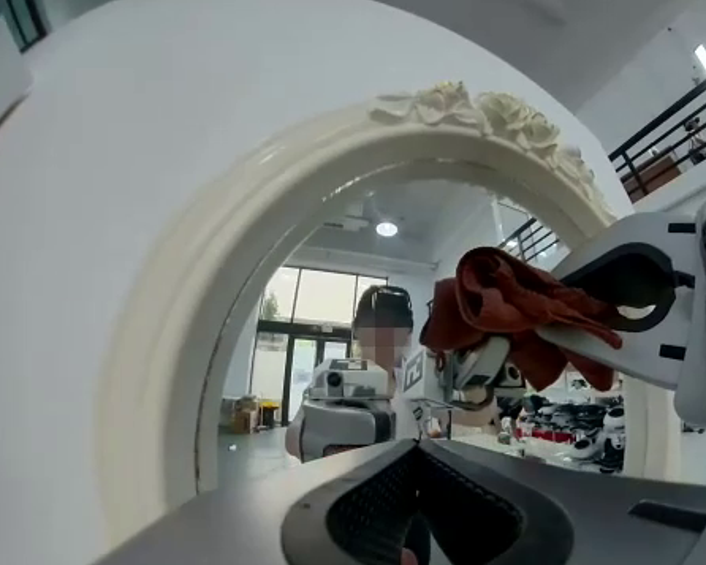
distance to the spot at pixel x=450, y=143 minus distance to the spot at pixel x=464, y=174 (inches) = -1.4
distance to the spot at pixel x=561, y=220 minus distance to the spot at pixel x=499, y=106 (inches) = 1.3
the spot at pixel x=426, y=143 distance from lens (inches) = 7.2
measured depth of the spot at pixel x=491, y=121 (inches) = 7.2
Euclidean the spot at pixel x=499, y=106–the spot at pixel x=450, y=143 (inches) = 2.8
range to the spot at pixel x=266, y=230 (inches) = 5.4
